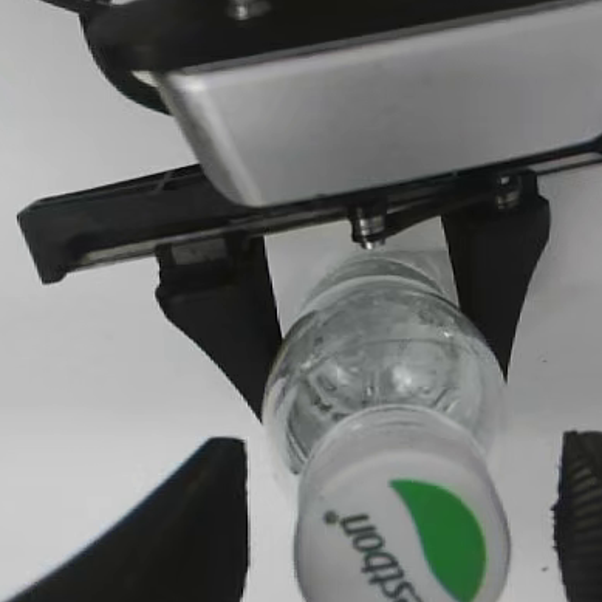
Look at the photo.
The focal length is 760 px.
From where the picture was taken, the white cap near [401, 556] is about 10 cm away.
